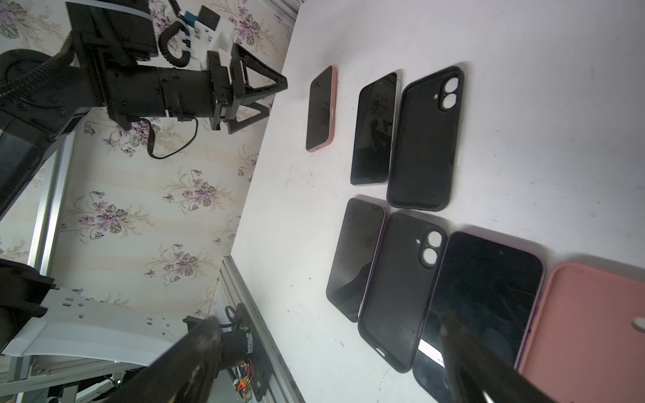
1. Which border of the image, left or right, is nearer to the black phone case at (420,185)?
right
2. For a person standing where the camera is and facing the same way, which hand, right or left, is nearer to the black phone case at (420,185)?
right
